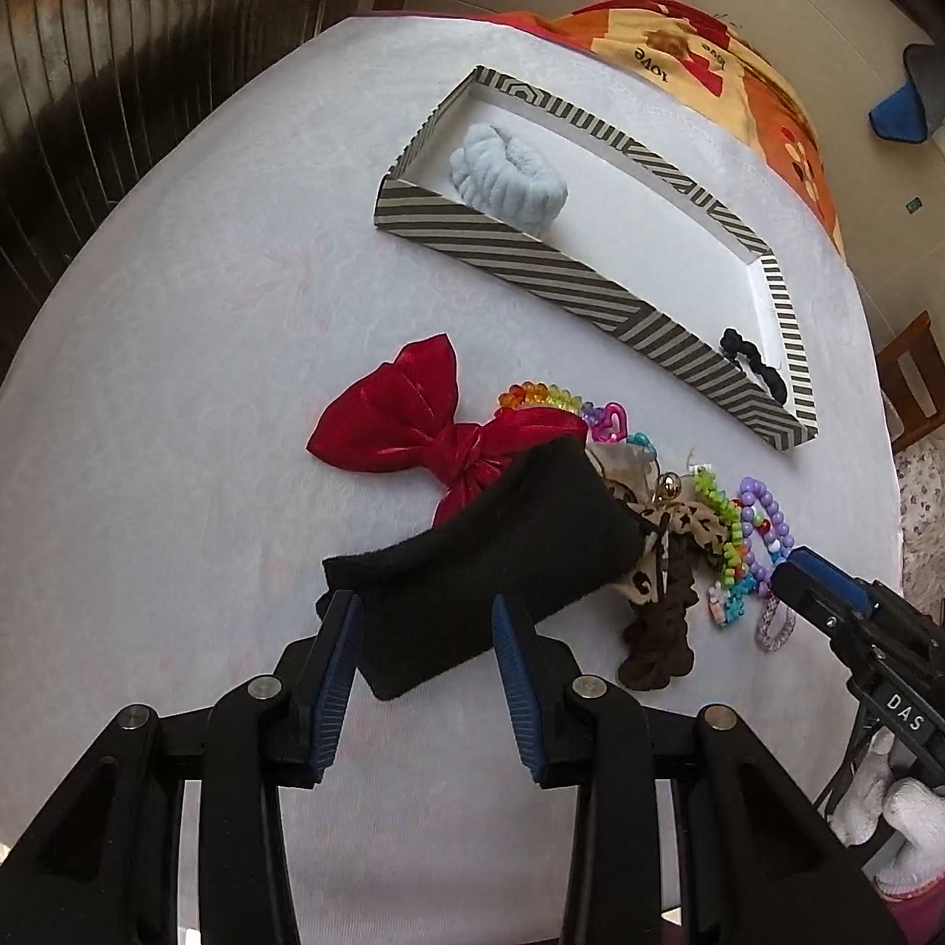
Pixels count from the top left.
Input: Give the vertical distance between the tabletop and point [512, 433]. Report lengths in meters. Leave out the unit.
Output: 0.027
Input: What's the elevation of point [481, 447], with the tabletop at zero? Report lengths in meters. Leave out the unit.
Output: 0.020
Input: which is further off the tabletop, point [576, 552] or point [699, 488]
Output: point [576, 552]
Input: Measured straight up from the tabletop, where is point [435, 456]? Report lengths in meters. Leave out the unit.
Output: 0.015
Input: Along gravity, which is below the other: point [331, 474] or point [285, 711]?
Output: point [331, 474]
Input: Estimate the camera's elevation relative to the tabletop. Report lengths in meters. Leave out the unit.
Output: 0.170
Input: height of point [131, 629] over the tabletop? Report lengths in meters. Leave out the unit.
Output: 0.000
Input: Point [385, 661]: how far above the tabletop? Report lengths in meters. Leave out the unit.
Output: 0.019
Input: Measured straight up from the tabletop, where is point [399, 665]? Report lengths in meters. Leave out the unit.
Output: 0.020
